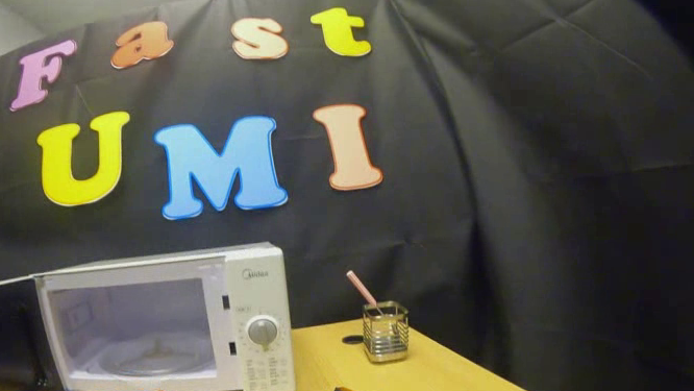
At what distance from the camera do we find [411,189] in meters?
0.927

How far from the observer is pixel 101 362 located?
1.347ft

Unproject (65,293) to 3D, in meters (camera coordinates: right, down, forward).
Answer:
(-0.434, 0.159, 0.377)

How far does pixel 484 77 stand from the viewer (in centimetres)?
83.3

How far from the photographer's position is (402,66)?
1.016 metres

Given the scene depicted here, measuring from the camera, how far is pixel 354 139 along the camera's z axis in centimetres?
95.2

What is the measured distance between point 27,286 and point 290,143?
2.418 ft

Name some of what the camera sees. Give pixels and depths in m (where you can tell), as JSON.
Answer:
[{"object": "round plate", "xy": [154, 358], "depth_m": 0.461}, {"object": "pink stick", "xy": [362, 289], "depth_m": 0.600}, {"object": "little clear cup", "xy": [385, 331]}, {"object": "round knob", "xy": [262, 331], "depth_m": 0.389}]

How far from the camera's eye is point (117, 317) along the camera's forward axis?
0.467 m

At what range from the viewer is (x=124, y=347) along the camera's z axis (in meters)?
0.483

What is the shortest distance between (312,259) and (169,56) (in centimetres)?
83.3

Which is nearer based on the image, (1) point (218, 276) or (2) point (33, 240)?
(1) point (218, 276)

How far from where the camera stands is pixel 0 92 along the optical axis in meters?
0.688

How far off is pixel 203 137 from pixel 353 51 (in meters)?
0.579

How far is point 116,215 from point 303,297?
22.51 inches

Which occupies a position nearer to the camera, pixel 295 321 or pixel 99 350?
pixel 99 350

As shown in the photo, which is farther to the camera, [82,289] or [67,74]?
[67,74]

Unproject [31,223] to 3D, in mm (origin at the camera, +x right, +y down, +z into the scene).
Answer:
(-882, 41, 668)
